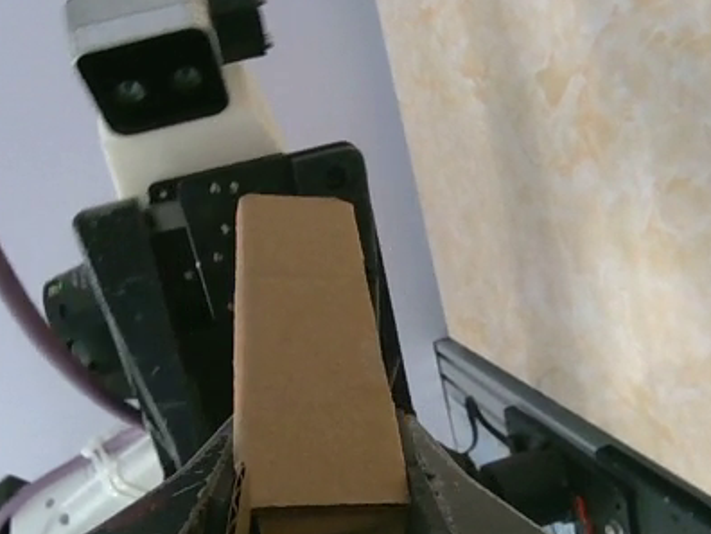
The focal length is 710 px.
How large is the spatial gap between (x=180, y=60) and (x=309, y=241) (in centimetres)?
9.2

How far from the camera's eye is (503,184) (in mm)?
559

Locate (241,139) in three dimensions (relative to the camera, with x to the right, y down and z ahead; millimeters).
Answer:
(-38, -42, 240)

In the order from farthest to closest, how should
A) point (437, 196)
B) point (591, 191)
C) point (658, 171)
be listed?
1. point (437, 196)
2. point (591, 191)
3. point (658, 171)

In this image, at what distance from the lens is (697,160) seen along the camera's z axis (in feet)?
1.11

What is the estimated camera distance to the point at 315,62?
77.9 cm

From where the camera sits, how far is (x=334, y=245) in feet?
0.50

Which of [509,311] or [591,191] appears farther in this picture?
[509,311]

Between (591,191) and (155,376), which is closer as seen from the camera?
(155,376)

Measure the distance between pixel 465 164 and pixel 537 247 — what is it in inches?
5.00

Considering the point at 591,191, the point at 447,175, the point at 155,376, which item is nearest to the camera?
the point at 155,376

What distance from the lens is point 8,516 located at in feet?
1.36

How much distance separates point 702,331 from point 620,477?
16.2cm

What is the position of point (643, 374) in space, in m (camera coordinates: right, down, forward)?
(0.178, 0.067, 0.430)

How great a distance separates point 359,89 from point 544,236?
1.161ft

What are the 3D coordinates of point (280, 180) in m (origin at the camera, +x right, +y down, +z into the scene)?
(-0.024, -0.028, 0.232)

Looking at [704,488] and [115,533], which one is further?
[704,488]

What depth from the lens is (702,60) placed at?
0.32 m

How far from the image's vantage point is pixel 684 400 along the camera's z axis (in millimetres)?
394

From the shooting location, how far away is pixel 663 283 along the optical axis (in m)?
0.39

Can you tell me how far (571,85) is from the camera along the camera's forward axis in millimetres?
428

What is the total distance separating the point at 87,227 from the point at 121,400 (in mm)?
130
